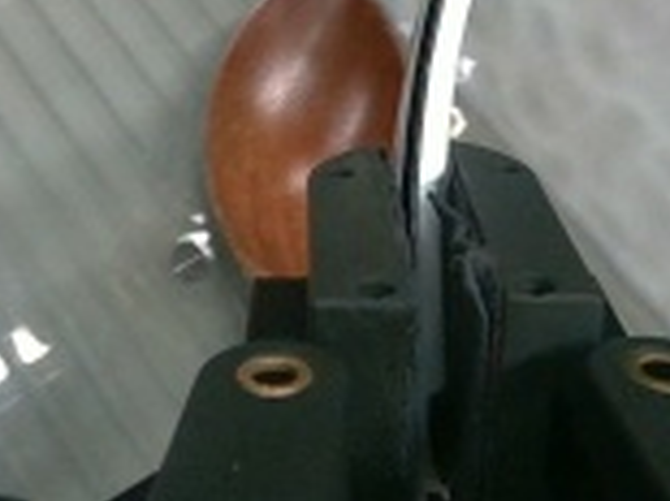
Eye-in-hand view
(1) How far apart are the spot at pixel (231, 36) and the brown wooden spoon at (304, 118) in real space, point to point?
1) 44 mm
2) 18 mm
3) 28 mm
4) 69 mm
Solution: 1) 44 mm
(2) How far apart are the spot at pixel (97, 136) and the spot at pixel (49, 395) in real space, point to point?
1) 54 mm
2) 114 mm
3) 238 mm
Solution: 1) 54 mm
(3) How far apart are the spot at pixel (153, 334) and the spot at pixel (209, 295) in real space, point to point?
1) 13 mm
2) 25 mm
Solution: 1) 13 mm
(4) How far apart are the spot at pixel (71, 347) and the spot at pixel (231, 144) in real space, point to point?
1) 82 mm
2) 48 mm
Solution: 2) 48 mm
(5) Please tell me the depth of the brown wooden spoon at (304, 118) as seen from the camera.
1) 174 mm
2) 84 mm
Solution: 1) 174 mm
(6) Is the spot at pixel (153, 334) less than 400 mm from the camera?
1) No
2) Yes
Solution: 2) Yes
